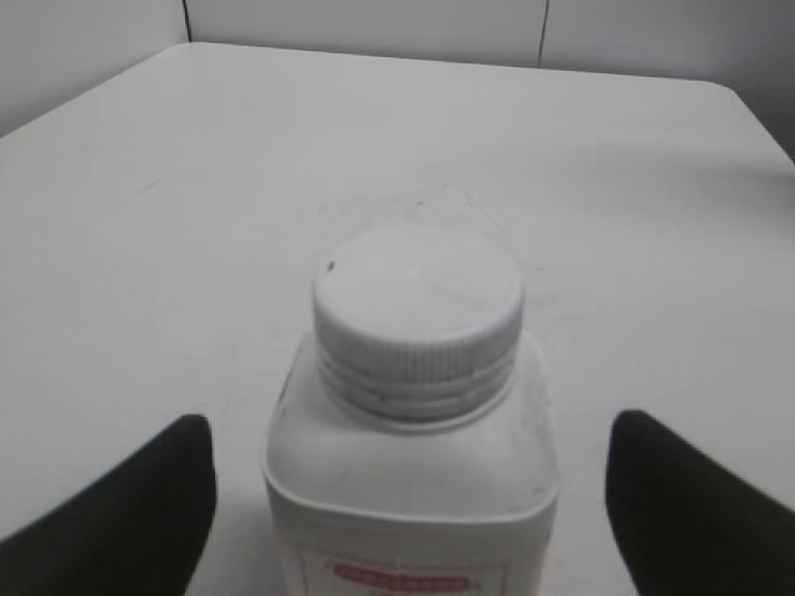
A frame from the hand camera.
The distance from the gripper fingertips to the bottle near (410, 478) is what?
The bottle near (410, 478) lies roughly 1.3 cm from the fingertips.
